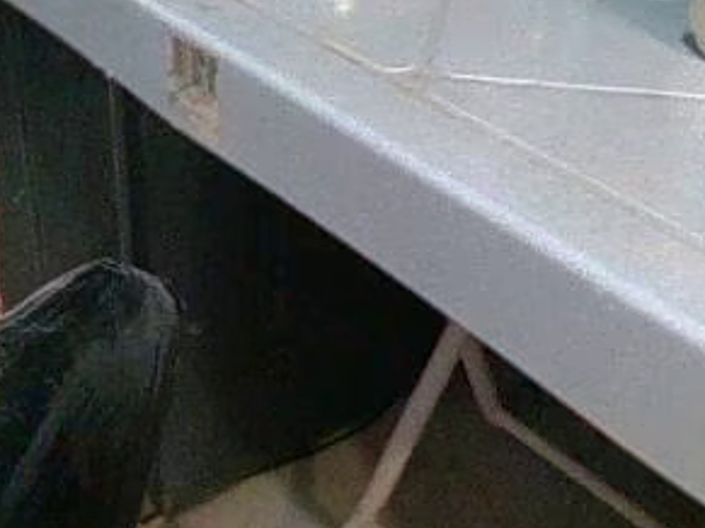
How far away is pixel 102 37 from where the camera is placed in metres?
0.399

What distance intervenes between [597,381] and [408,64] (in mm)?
146

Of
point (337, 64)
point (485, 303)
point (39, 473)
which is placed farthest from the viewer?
point (337, 64)

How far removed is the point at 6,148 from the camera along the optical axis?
775 millimetres

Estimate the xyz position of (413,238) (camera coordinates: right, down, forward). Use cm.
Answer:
(1.7, -0.7, 28.0)

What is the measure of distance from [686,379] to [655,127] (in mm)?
116

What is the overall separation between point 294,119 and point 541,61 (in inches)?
3.88

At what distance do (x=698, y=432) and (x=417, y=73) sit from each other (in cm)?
16.3

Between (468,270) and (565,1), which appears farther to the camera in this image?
(565,1)

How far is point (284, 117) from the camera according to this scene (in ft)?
1.035

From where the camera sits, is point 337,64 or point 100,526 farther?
point 337,64

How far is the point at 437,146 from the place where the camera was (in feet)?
0.935

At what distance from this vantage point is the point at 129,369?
0.285 ft

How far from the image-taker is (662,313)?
0.221 meters

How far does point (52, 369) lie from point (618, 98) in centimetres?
28.4

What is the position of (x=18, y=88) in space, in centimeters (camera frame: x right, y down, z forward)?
(-25.2, -13.3, 75.7)

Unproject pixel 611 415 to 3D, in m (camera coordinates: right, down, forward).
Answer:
(0.063, 0.037, 0.237)

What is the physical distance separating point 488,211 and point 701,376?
7.1 cm

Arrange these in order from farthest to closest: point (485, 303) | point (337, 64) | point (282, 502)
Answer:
point (282, 502)
point (337, 64)
point (485, 303)

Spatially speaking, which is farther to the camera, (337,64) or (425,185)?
(337,64)

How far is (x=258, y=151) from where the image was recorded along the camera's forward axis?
33.2 cm

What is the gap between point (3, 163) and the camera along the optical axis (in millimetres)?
780

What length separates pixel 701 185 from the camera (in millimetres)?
274
